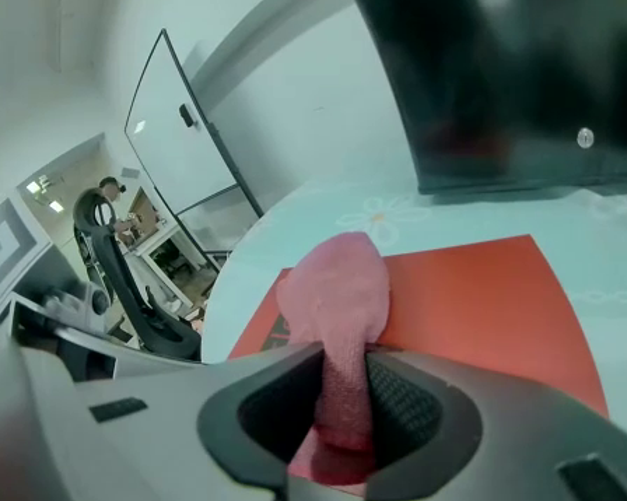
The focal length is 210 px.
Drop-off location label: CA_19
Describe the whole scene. In the foreground, a gripper pinches a piece of pink fabric above a flat red item on a pale, flower-patterned tabletop. A dark, glossy panel stands at the back of the table. The view is tilted, and to the left there are a whiteboard, a black office chair and a person in the background.
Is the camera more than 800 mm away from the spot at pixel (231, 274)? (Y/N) N
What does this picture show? A gripper is holding a pink cloth over a table with a red sheet on it, in a room with a whiteboard and an office chair.
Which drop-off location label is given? The drop-off location label is CA_19.
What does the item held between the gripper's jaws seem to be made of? Soft, fuzzy fabric
